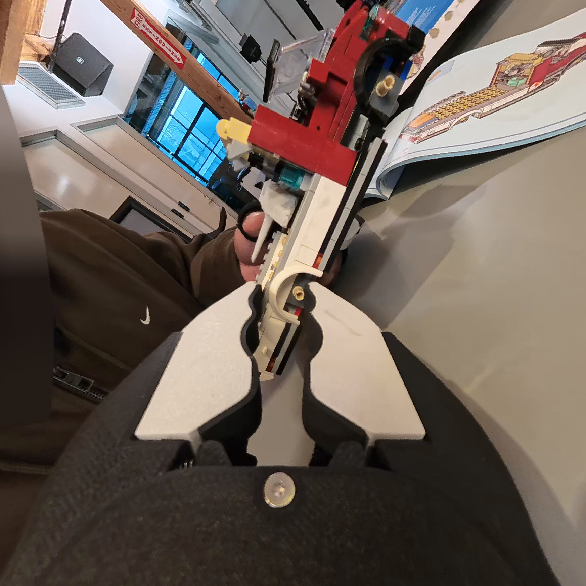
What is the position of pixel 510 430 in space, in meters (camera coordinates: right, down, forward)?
(0.086, 0.054, 0.107)

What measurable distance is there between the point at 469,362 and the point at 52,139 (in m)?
3.92

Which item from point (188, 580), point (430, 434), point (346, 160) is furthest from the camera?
point (346, 160)

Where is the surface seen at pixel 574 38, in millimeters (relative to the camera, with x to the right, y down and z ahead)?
(192, -174, 198)

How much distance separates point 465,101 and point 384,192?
86 mm

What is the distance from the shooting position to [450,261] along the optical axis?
0.578ft

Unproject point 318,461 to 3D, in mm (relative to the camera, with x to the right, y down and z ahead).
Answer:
(15, 104, 163)

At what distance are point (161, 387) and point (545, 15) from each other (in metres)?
0.41

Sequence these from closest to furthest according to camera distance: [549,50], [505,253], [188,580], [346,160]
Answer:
[188,580] → [346,160] → [505,253] → [549,50]

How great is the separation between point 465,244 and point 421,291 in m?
0.04

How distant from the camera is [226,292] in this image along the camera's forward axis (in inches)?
13.70

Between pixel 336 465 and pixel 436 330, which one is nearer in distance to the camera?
pixel 336 465

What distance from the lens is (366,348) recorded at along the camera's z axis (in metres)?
0.09

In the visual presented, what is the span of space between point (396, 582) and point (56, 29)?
4959mm

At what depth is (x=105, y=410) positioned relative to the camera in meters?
0.07

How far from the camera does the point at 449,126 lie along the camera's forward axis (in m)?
0.22

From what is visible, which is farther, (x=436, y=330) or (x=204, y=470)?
(x=436, y=330)

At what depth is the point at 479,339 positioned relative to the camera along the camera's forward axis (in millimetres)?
136

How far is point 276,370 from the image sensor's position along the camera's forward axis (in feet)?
0.50

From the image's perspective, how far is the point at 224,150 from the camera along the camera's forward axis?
4.83 m

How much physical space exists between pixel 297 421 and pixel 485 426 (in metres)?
0.12

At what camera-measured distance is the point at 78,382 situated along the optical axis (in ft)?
0.82

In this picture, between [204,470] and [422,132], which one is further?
[422,132]
